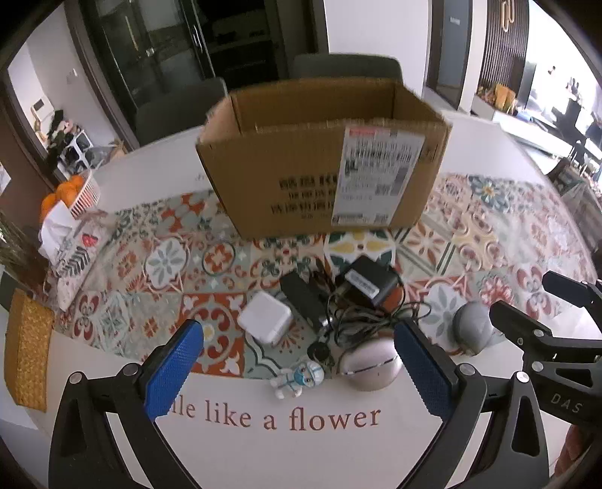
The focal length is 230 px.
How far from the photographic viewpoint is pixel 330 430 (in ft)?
0.58

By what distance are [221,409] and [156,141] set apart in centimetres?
72.6

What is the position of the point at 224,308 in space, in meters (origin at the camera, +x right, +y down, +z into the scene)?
(-0.087, 0.062, 0.259)

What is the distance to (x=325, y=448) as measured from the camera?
16.8 cm

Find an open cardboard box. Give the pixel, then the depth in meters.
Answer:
(324, 166), 0.197 meters

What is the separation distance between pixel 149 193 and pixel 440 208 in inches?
21.42

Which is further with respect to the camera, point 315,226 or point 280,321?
point 315,226

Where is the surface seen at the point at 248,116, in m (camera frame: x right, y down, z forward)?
(-0.071, -0.197, 0.279)

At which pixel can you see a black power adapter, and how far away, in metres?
(371, 279), 0.223 metres

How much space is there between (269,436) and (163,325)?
0.614 feet

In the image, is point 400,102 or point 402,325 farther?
point 400,102

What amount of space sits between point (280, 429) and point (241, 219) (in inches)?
9.18

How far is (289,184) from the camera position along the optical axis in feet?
0.71

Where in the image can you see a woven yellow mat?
(26,354)

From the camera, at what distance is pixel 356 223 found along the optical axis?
269mm

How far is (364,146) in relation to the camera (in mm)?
178

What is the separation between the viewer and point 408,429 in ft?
0.54

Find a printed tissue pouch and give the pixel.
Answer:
[70, 241]

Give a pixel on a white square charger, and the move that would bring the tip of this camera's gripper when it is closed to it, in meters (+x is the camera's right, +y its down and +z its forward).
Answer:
(265, 317), offset (-0.032, 0.025, 0.088)

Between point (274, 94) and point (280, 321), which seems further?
point (274, 94)

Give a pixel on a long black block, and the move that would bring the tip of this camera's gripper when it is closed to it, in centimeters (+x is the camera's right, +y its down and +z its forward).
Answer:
[304, 304], offset (0.6, 1.3, 9.3)

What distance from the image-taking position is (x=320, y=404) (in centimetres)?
19.4

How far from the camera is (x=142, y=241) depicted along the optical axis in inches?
13.23
